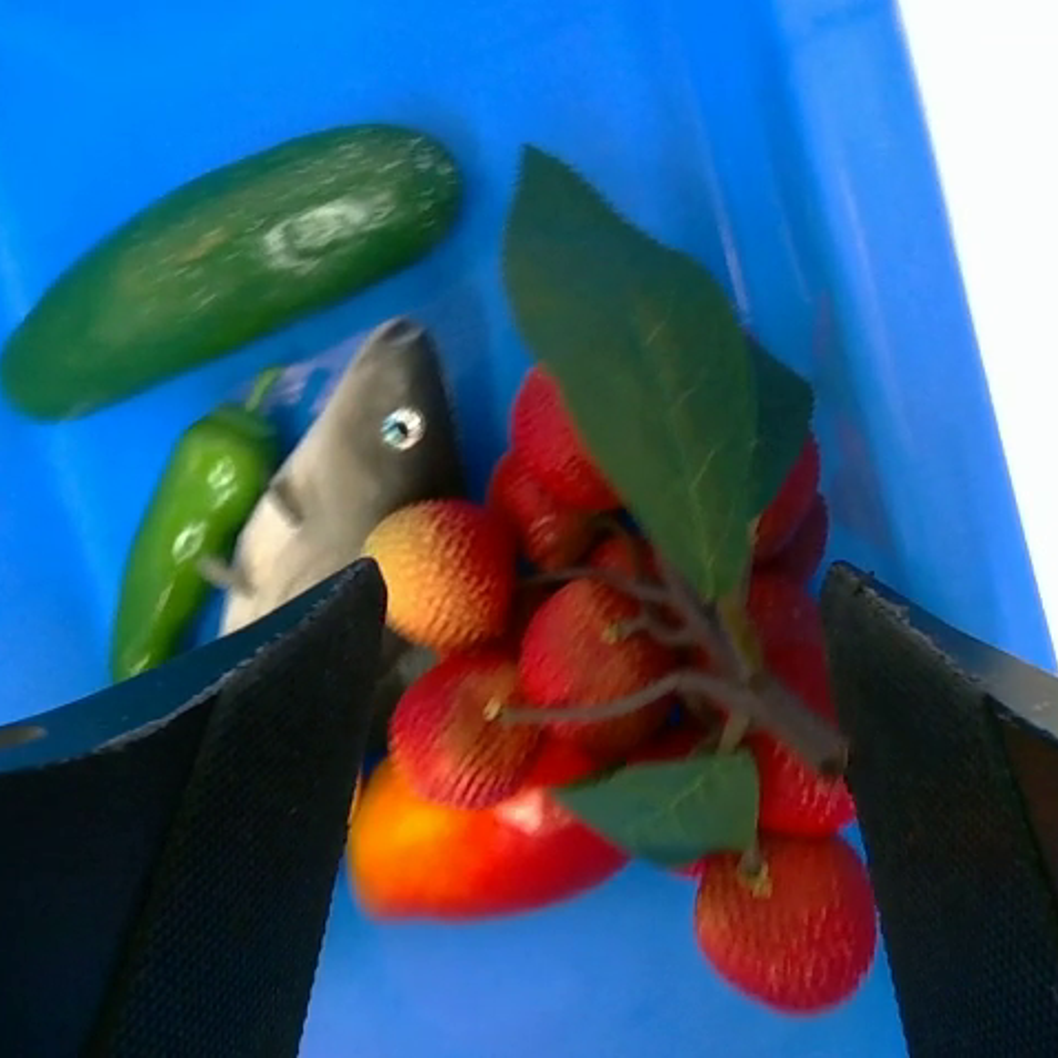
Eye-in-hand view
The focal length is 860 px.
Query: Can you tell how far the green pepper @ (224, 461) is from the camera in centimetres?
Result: 26.6 cm
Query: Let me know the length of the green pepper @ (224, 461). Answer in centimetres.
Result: 11.3 cm
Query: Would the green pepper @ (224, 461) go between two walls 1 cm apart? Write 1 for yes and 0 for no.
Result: 0
